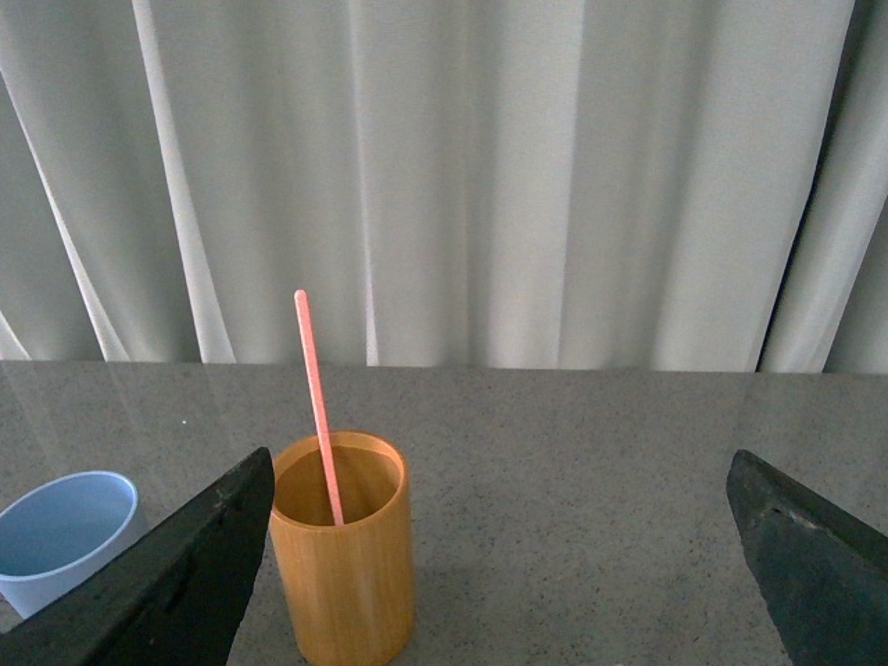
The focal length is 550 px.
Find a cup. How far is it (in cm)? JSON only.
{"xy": [347, 575], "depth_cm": 29.2}
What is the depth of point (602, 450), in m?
0.521
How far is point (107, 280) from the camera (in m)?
0.608
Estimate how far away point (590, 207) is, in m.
0.547
